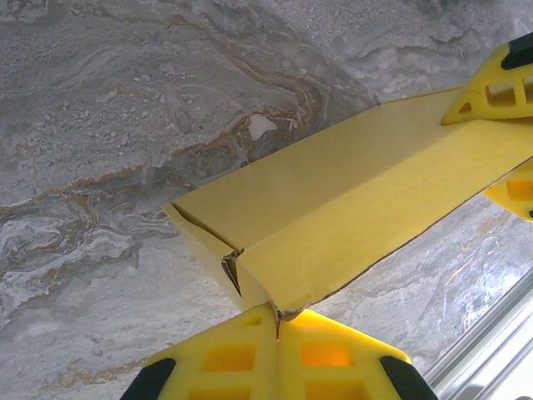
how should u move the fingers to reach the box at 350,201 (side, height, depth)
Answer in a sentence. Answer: Getting the fingertips onto the box at 350,201 requires moving 26 millimeters right, 23 millimeters up and 33 millimeters forward.
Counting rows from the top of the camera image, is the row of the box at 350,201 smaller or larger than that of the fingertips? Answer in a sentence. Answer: The row number is smaller for the box at 350,201.
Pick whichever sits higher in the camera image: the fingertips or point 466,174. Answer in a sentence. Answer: Point 466,174 is higher in the camera image.
